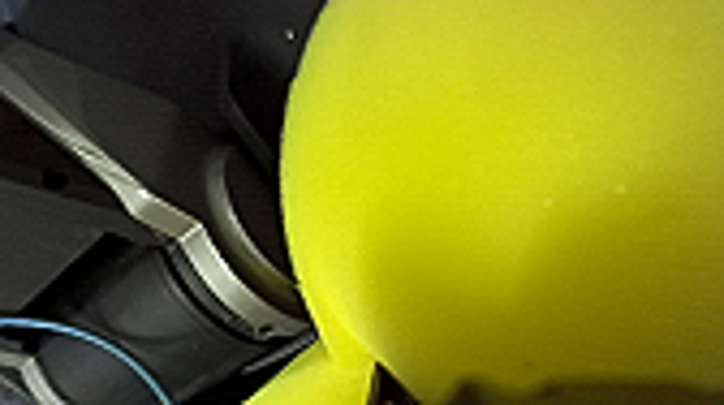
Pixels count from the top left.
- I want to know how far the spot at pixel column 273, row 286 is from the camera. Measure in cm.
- About 18.4 cm from the camera.
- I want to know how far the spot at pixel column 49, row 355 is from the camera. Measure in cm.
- About 21.9 cm from the camera.
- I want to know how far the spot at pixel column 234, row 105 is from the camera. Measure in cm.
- About 21.4 cm from the camera.
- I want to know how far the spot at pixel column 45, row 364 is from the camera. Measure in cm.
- About 21.9 cm from the camera.
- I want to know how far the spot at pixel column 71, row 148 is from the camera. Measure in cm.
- About 15.9 cm from the camera.
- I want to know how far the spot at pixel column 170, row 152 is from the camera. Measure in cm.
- About 18.2 cm from the camera.
